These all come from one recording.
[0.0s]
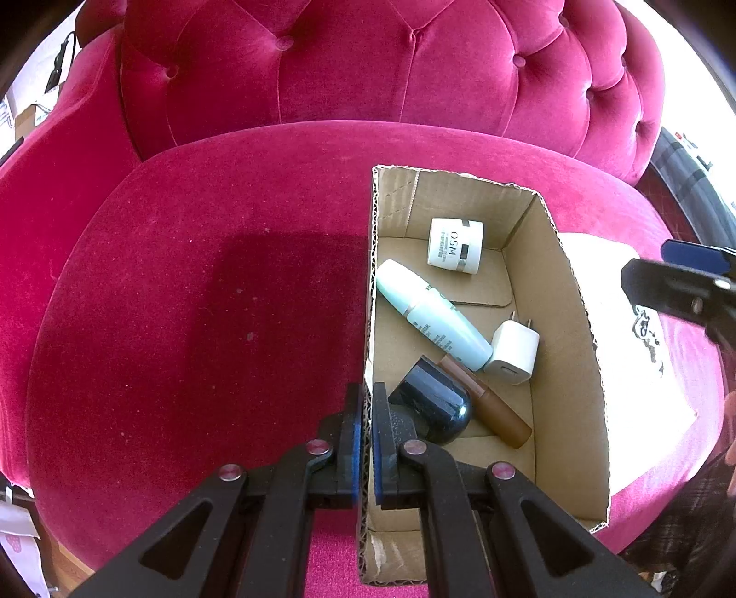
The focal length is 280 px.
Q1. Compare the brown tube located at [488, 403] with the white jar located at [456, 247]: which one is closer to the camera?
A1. The brown tube

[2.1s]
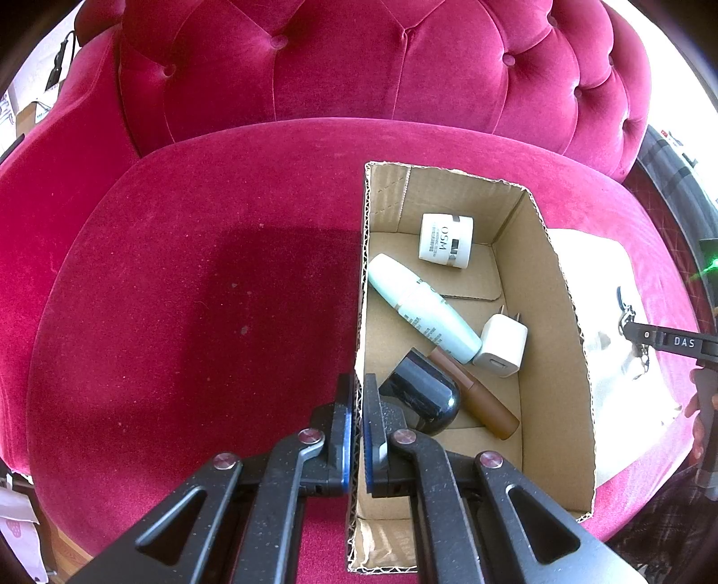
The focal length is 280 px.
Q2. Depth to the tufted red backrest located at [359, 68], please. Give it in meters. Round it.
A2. 0.29 m

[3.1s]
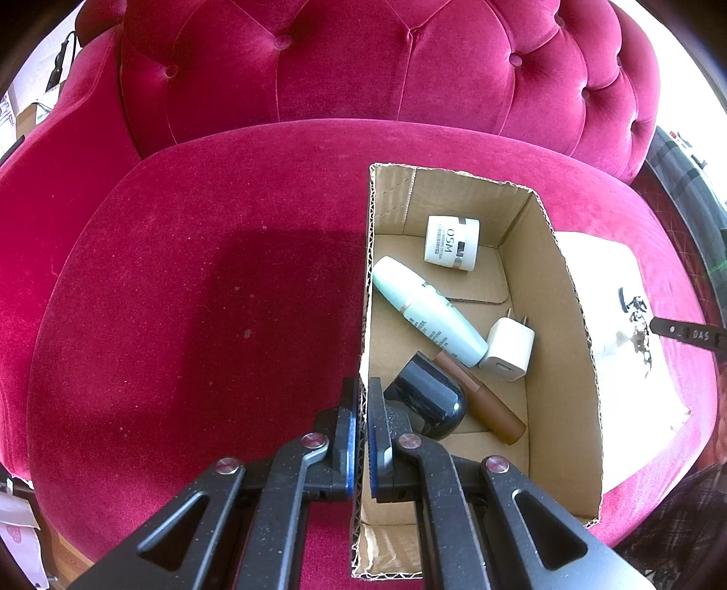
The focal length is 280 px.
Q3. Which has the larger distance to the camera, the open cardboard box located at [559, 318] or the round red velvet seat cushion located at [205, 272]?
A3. The round red velvet seat cushion

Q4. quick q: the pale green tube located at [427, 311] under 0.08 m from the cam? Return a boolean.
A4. False

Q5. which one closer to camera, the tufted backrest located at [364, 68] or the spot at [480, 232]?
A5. The spot at [480, 232]

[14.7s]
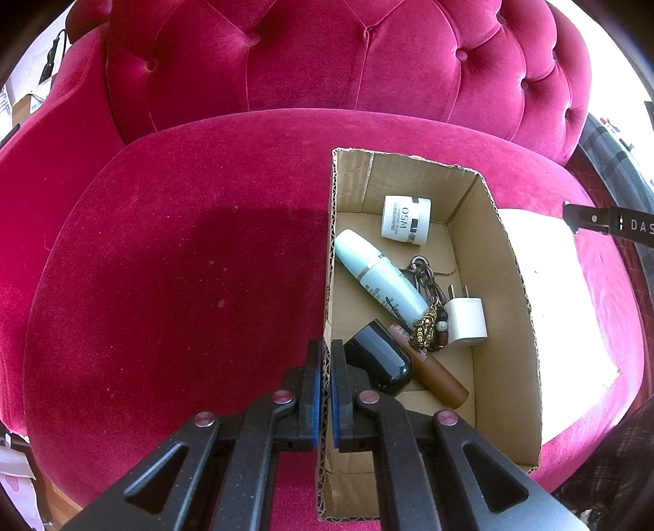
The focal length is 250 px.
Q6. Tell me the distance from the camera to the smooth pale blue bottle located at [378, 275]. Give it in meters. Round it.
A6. 0.18 m

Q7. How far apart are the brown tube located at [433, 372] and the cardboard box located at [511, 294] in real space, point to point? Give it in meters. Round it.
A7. 0.08 m

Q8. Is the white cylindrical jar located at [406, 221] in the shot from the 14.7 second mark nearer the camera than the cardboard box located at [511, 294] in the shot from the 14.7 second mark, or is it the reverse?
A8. The cardboard box

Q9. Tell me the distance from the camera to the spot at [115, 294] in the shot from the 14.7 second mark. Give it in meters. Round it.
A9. 0.18 m

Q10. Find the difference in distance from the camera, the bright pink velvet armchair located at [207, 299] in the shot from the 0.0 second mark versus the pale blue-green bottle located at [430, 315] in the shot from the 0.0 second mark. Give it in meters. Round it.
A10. 0.03 m

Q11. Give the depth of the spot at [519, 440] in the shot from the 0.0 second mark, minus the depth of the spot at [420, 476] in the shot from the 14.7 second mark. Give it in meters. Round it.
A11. 0.11 m

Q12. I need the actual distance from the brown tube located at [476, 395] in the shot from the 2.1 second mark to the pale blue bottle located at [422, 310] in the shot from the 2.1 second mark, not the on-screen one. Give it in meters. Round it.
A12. 0.07 m

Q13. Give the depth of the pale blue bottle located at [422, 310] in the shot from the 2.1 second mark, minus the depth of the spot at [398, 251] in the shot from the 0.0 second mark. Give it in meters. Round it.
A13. -0.05 m

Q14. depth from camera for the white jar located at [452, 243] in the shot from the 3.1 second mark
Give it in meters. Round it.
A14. 0.20 m

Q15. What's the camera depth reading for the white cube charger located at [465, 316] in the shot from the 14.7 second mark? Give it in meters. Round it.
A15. 0.16 m

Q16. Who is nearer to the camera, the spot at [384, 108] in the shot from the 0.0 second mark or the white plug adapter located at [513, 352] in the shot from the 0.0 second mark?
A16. The white plug adapter located at [513, 352] in the shot from the 0.0 second mark

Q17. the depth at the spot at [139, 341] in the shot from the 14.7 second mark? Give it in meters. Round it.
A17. 0.17 m

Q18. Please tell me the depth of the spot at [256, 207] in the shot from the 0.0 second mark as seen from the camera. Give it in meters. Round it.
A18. 0.26 m

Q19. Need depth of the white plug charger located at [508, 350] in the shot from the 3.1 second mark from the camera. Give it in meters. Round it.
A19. 0.17 m

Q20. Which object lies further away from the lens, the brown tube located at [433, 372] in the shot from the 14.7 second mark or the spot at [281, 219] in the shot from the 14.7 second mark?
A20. The spot at [281, 219] in the shot from the 14.7 second mark

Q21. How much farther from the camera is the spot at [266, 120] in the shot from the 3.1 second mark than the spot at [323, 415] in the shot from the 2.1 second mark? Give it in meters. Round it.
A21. 0.27 m

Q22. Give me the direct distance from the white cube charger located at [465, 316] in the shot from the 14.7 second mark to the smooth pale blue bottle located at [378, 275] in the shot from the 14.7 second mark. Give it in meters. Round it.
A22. 0.07 m

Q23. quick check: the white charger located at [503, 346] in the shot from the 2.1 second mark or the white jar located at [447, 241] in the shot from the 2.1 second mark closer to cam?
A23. The white charger

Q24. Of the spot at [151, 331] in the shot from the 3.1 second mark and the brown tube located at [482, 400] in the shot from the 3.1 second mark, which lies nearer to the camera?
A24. The brown tube located at [482, 400] in the shot from the 3.1 second mark

